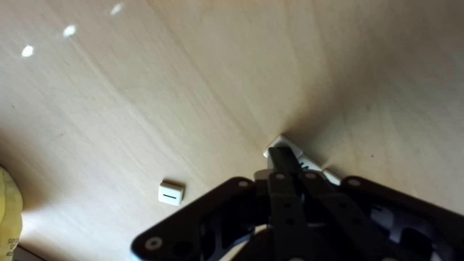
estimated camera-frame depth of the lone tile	20.6 centimetres.
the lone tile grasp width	1.8 centimetres.
